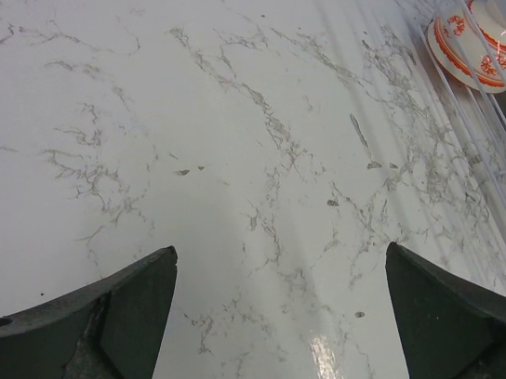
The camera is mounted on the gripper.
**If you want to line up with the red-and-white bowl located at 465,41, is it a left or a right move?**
Right

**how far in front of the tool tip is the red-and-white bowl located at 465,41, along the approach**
0.282 meters

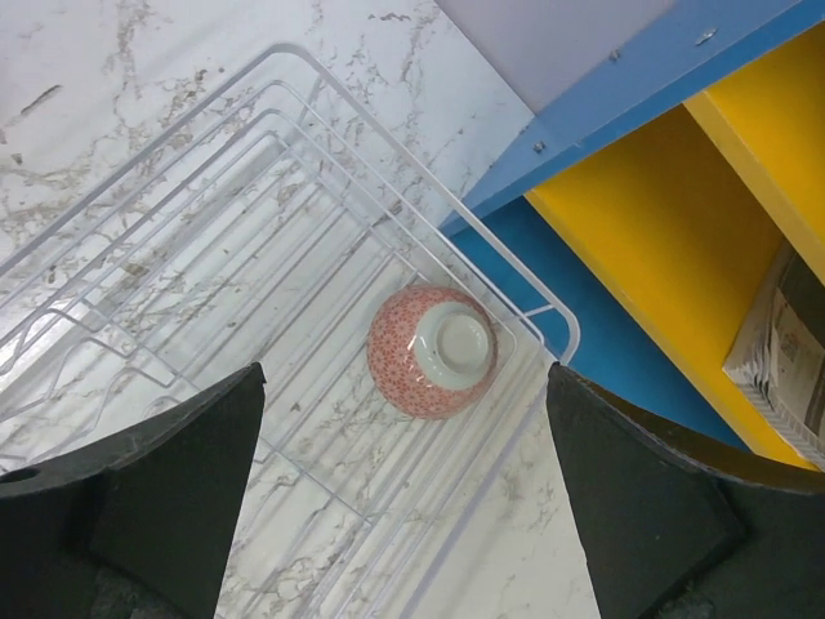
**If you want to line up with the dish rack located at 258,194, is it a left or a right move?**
Left

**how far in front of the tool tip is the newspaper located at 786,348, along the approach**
0.167 meters

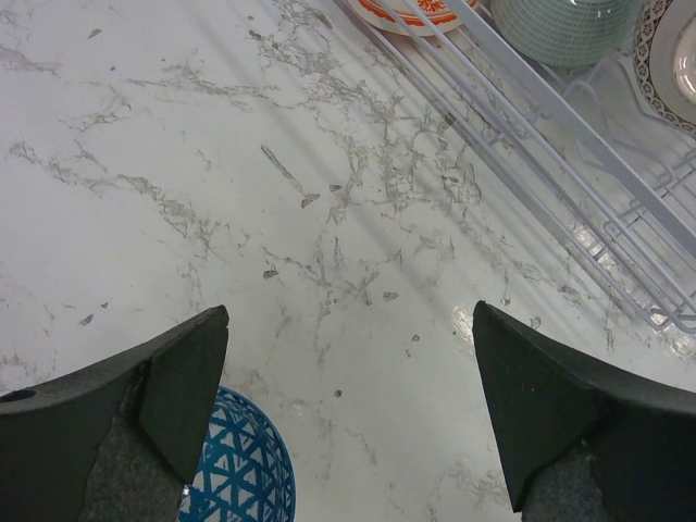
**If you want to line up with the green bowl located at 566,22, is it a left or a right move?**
Right

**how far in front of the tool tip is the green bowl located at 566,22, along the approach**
0.239 meters

